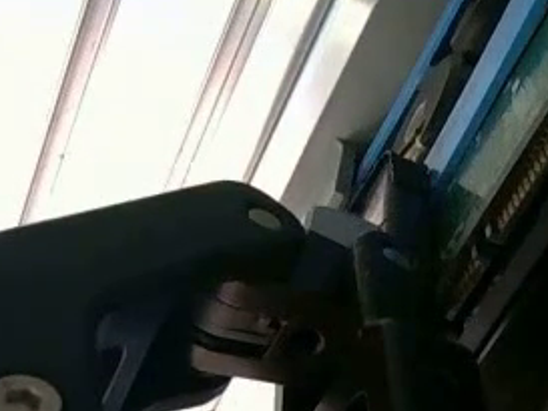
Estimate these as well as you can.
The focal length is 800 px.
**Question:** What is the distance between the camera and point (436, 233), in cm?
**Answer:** About 12.7 cm.

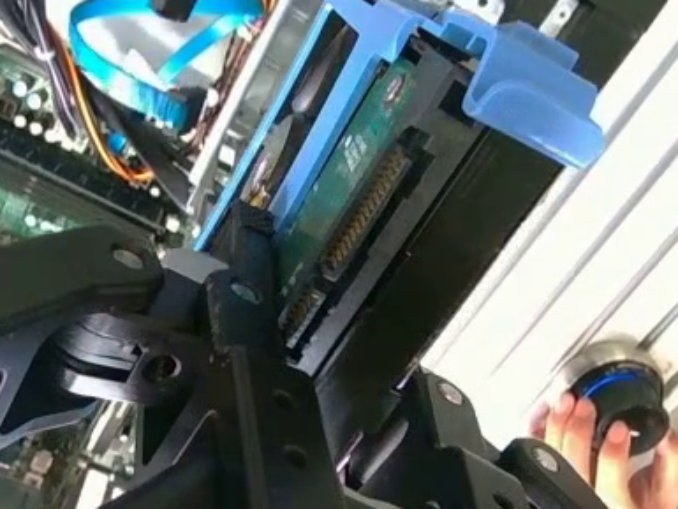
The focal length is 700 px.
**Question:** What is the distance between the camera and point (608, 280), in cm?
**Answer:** About 47.6 cm.

